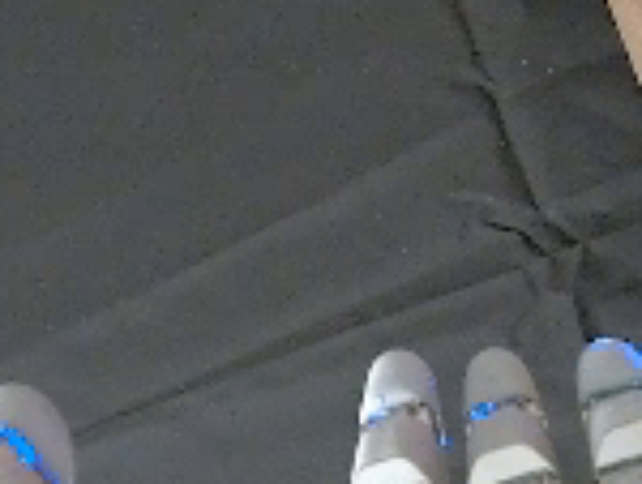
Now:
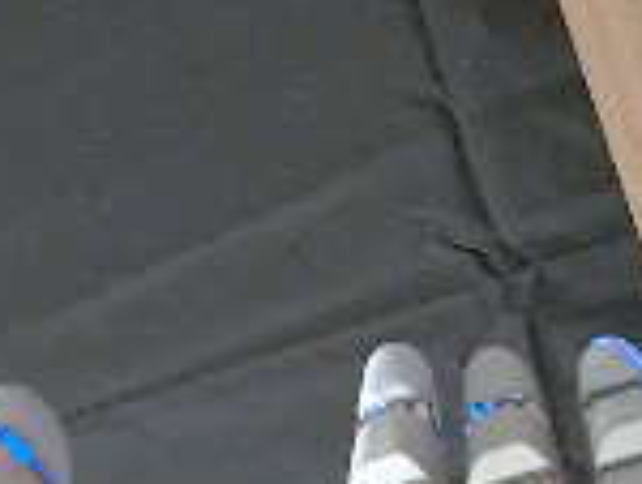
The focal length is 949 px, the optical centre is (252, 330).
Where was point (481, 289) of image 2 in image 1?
[526, 269]
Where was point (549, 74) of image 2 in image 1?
[591, 52]
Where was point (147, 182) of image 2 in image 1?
[191, 177]
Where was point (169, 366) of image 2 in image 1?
[219, 357]
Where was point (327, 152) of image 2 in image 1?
[369, 140]
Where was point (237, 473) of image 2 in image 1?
[291, 459]
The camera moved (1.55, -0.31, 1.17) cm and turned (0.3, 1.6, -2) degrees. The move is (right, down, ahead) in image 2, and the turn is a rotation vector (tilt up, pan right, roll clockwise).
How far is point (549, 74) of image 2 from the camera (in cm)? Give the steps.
Match in image 1: (591, 52)
Lens distortion: small, but non-square pixels can throw off triangulation
Depth ≈ 62.5 cm
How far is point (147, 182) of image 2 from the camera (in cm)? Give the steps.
Match in image 1: (191, 177)
Lens distortion: small, but non-square pixels can throw off triangulation
Depth ≈ 73.8 cm
